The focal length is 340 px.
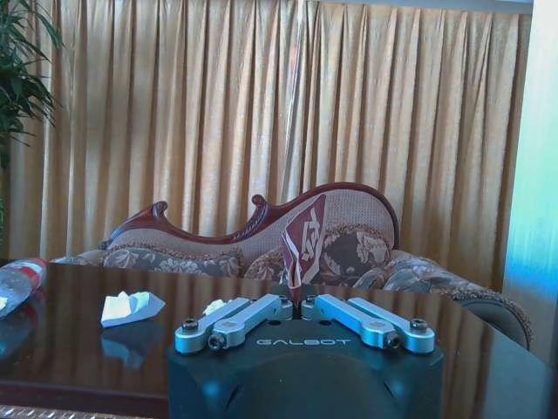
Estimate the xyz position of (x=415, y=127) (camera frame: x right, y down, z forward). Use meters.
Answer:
(1.018, -0.608, 2.475)

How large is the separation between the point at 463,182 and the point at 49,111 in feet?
9.98

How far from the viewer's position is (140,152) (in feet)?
8.17

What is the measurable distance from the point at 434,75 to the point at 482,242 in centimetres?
126.3

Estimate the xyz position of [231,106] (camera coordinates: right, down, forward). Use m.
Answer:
(-0.318, -0.760, 2.460)

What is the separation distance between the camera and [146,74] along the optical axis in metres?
2.45

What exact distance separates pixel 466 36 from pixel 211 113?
74.87 inches

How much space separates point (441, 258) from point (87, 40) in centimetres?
300.7

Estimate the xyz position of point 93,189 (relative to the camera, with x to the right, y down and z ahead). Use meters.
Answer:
(-1.348, -0.160, 2.513)

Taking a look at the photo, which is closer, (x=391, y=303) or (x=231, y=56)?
(x=391, y=303)

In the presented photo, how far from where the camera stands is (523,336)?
1.07 metres

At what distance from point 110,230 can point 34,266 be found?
7.065 feet

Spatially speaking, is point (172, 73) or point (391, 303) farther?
point (172, 73)

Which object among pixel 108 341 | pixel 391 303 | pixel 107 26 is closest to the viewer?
pixel 108 341

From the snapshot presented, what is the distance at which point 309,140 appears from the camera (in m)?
2.48

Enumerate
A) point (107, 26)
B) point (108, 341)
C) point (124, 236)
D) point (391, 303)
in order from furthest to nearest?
1. point (107, 26)
2. point (124, 236)
3. point (391, 303)
4. point (108, 341)

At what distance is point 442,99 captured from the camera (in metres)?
2.47

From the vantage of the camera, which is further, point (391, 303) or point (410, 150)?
point (410, 150)

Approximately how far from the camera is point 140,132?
97.73 inches

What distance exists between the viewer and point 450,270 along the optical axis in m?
2.50

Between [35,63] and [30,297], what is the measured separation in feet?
8.40

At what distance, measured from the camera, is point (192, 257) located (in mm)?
1782

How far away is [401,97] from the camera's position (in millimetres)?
2454
